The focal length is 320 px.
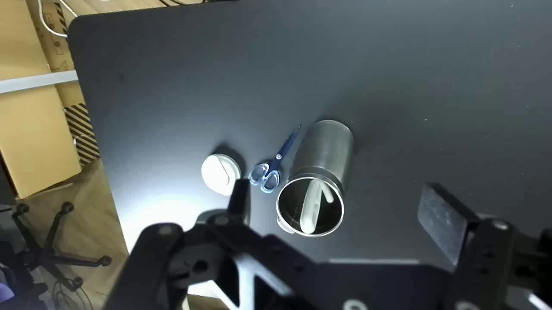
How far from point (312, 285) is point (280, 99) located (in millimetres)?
528

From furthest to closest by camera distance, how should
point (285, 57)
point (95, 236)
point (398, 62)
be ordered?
point (95, 236)
point (285, 57)
point (398, 62)

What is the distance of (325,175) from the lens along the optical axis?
1.372 feet

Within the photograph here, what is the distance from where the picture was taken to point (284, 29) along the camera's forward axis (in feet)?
1.768

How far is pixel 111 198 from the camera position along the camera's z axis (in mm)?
1860

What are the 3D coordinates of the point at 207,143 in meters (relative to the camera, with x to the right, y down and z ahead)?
(-0.146, -0.027, 0.662)

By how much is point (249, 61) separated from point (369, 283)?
1.755ft

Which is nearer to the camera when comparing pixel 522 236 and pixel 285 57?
pixel 522 236

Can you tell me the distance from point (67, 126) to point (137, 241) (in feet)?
5.367

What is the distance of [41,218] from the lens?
2.091 m

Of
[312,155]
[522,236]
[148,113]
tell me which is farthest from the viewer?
[148,113]

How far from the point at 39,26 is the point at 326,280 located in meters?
1.777

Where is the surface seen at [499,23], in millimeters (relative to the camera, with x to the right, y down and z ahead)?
(322, -195, 461)

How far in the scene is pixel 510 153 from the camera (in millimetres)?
523

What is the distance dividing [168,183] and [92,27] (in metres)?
0.354

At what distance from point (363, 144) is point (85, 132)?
151.4 centimetres

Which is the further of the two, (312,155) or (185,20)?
(185,20)

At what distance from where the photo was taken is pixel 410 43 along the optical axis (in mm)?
499

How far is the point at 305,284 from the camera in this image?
0.078m

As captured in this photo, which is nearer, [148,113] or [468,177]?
[468,177]

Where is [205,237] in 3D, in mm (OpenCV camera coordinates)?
(-26, 29, 112)

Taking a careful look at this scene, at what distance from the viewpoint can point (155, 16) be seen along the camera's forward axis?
58.7 cm

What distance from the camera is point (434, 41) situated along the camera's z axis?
49.0 centimetres
